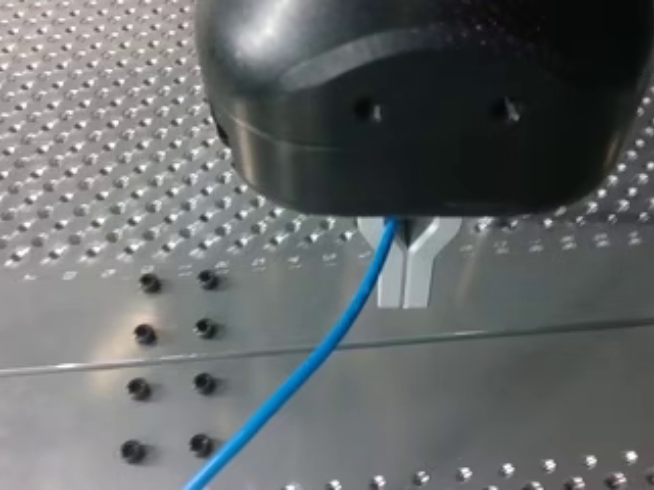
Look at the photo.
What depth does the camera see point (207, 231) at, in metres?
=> I'd say 0.359 m.
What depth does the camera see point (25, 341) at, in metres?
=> I'd say 0.318 m.
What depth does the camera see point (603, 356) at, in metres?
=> I'd say 0.315 m.
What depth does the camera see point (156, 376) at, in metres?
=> I'd say 0.307 m.
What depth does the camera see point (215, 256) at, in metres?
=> I'd say 0.350 m.
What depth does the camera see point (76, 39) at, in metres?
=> I'd say 0.460 m.
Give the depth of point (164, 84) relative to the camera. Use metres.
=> Roughly 0.432 m.
